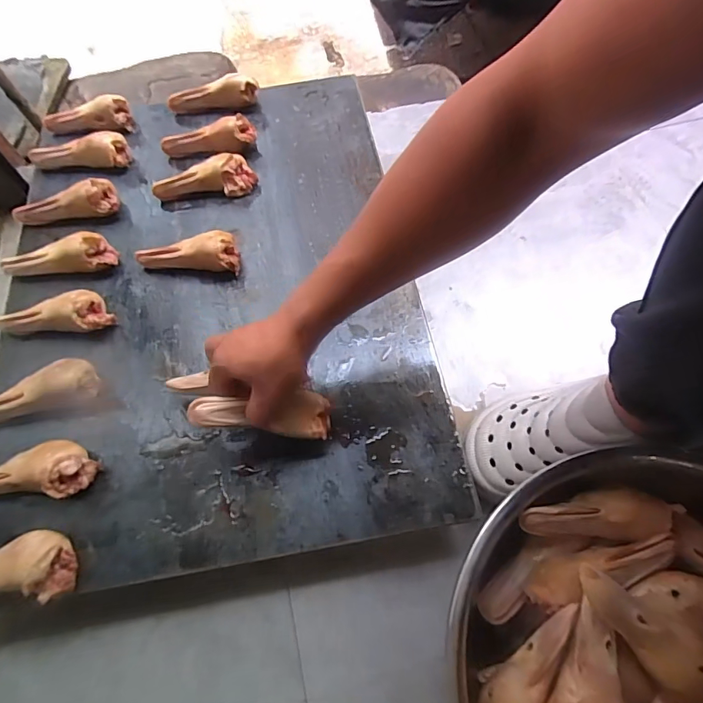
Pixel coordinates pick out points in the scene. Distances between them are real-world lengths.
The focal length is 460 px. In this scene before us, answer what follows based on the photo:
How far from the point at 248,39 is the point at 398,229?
2.062 metres

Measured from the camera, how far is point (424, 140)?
1.016 ft

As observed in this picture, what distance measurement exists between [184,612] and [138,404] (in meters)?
0.219

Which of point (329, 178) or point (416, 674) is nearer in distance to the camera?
point (416, 674)

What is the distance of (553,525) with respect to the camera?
398mm

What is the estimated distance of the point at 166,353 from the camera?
528 mm

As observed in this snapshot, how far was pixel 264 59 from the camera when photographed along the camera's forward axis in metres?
1.868

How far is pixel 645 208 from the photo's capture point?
67.3 cm

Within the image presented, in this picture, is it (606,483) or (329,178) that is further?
(329,178)

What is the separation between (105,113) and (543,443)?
29.44 inches

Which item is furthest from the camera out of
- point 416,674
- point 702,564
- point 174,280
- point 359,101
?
point 359,101

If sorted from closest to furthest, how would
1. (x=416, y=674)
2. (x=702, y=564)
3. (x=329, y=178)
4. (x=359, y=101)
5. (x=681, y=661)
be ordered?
1. (x=681, y=661)
2. (x=702, y=564)
3. (x=416, y=674)
4. (x=329, y=178)
5. (x=359, y=101)

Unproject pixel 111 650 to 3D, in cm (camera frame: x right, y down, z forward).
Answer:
(-23.5, 29.3, 45.0)

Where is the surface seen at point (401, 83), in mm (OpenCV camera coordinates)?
(117, -624, 1068)

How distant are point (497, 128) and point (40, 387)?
1.587ft

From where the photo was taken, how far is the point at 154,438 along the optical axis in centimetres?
48.4

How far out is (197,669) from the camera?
43.5cm

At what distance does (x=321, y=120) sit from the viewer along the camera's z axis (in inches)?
28.12

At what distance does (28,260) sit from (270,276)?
0.965 ft

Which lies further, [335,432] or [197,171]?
[197,171]

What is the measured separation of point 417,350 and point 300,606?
29.1 centimetres

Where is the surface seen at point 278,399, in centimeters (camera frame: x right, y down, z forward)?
(-6.5, 4.3, 41.0)

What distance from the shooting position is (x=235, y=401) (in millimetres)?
422
